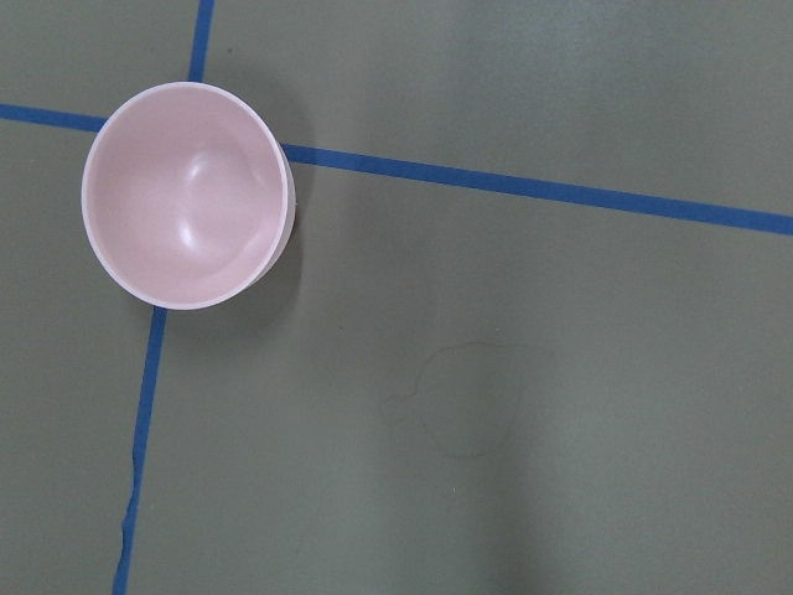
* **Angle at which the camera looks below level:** 80 deg
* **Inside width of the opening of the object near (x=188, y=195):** 11.4 centimeters
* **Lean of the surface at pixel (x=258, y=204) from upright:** 81 deg
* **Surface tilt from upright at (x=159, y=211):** 47 deg
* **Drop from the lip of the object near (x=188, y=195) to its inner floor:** 5.3 centimeters
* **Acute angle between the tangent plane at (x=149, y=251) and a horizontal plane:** 63 deg
